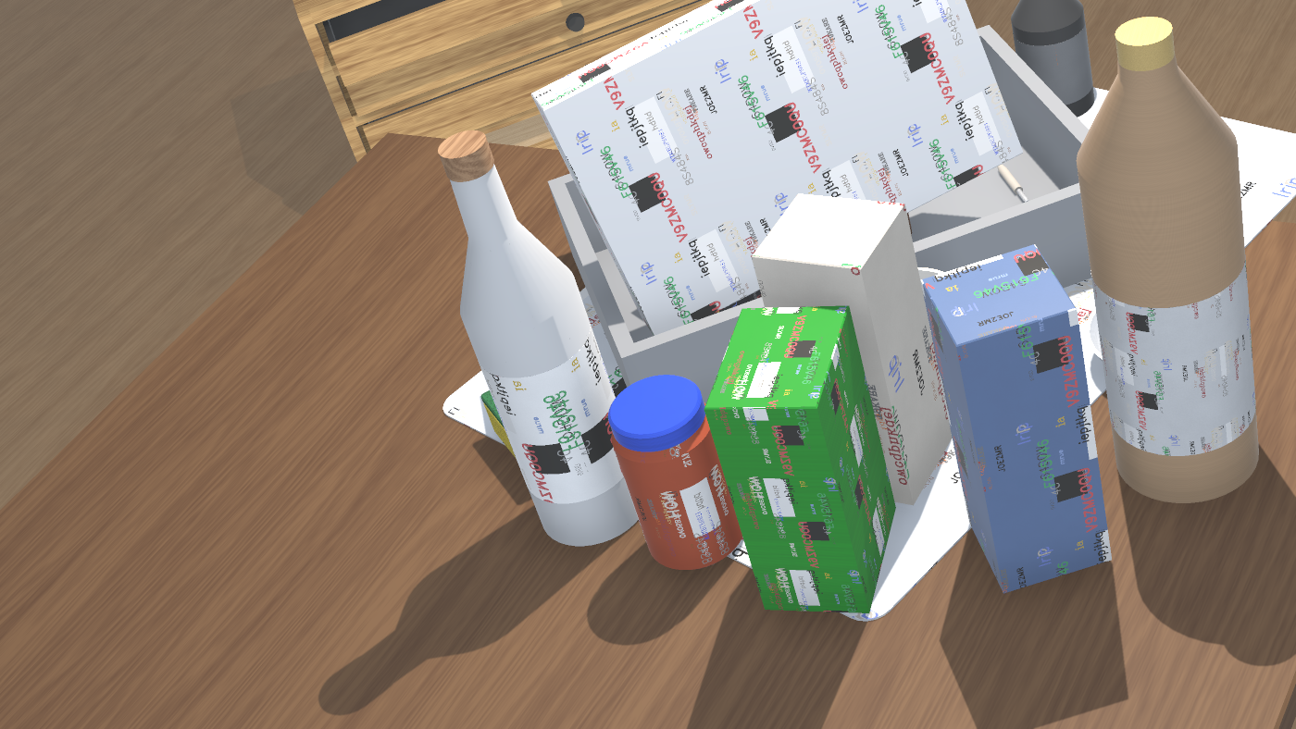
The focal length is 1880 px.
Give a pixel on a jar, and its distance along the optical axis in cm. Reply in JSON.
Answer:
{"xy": [674, 472], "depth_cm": 116.8}

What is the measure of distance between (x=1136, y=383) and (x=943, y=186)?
0.899ft

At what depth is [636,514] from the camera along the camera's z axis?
1.276 metres

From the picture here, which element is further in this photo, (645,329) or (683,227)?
(645,329)

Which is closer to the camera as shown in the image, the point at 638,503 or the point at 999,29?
the point at 638,503

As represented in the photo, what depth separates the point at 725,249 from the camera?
1.324 metres

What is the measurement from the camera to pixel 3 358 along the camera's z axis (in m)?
3.003

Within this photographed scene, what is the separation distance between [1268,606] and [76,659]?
79.5 cm

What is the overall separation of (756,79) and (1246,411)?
39.3 cm

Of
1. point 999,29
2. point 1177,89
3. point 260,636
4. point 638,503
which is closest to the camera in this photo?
point 1177,89

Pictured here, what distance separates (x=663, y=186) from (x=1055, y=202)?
0.275 meters

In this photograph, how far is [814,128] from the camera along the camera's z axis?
1308 mm

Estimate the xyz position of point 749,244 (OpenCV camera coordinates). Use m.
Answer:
(0.072, -0.085, 1.327)

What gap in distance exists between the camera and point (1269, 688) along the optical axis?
1.042 meters

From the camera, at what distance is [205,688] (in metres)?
1.258

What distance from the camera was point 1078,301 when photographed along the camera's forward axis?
4.407 ft

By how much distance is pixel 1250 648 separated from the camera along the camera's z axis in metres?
1.067

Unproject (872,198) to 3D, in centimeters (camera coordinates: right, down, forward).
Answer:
(15.9, -11.8, 133.5)
